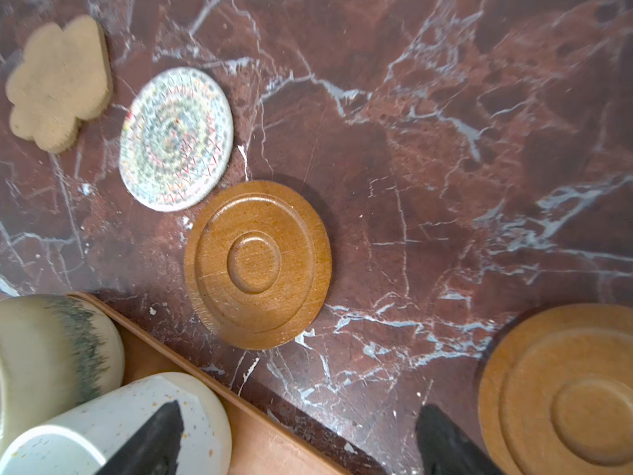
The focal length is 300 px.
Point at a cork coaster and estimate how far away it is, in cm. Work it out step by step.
Position in the image: (59, 85)
Endpoints: (33, 140), (94, 20)
Span in pixels = √((94 - 33)² + (140 - 20)²) = 135 px
Physical span ≈ 11.8 cm
Distance from the camera = focal length × physical span / span in pixels = 300 × 11.8 / 135 = 26.2 cm
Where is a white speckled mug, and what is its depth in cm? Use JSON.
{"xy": [59, 454], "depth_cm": 16.8}
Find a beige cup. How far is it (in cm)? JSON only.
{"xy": [5, 366], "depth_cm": 16.0}
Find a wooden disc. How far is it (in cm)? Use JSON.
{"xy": [259, 263], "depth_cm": 21.5}
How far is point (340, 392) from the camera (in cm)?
19.7
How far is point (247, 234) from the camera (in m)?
0.22
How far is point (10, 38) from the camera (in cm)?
31.6
